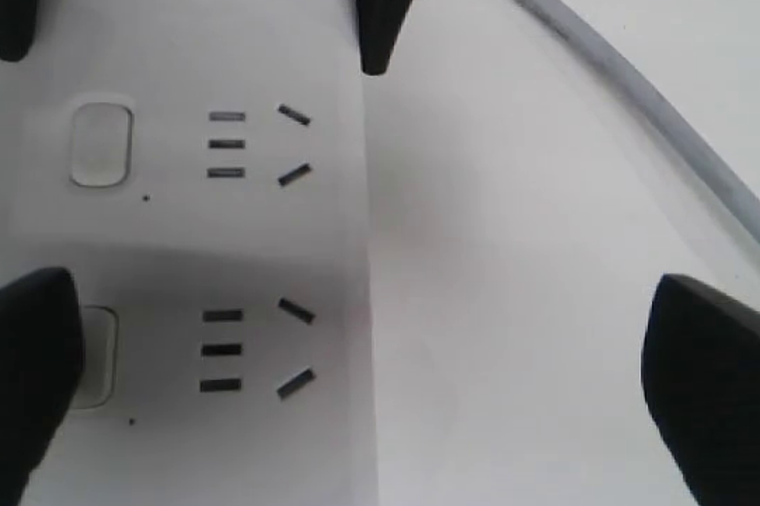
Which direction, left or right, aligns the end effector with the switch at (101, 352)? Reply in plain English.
For alignment with the switch at (101, 352), the direction of travel is left.

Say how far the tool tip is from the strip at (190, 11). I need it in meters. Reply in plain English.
Measured at the fingertips, my distance to the strip at (190, 11) is 0.088 m.

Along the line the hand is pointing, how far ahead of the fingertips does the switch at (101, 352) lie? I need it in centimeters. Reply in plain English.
The approach-axis offset between the TCP and the switch at (101, 352) is 1.2 cm.

